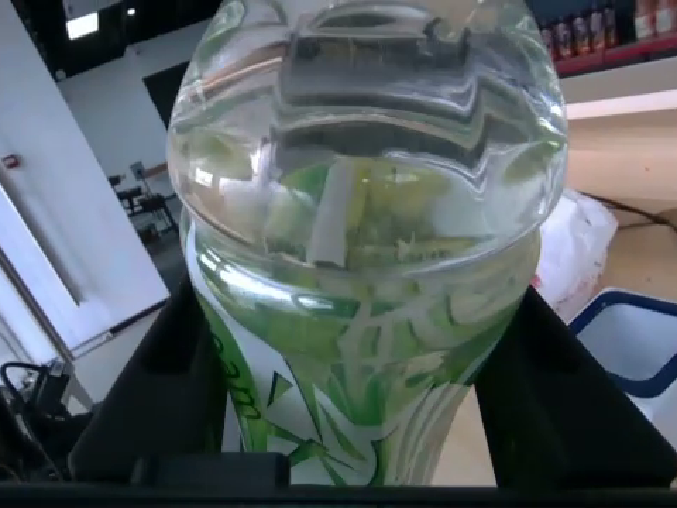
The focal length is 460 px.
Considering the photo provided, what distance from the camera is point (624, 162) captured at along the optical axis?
0.66m

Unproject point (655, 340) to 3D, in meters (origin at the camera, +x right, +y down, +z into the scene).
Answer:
(0.225, 0.062, 0.341)

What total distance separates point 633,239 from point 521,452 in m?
0.60

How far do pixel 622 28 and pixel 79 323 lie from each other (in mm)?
3359

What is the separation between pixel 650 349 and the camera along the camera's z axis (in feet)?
1.11

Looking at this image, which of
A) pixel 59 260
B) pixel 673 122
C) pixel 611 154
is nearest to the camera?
pixel 673 122

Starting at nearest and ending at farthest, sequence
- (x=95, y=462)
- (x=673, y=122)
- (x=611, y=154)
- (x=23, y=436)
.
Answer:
(x=95, y=462) < (x=23, y=436) < (x=673, y=122) < (x=611, y=154)

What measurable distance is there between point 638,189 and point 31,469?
80.7cm

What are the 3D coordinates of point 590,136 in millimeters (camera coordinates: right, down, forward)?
(360, -169, 681)

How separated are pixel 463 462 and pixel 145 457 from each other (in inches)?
14.73

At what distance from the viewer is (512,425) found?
8.5 centimetres

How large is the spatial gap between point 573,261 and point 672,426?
0.21 m

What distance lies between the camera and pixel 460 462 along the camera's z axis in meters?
0.39

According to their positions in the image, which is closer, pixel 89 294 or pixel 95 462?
pixel 95 462

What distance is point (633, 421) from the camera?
0.241 feet

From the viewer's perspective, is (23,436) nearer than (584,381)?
No

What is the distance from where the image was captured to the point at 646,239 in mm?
575

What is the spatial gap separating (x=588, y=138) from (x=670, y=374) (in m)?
0.47

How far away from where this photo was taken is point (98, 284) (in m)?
3.04

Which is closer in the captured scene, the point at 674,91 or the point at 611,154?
the point at 674,91

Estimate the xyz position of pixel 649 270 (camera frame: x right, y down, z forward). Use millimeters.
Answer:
(336, 17, 518)

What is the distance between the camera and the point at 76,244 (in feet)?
9.71

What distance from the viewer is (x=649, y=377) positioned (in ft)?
1.04
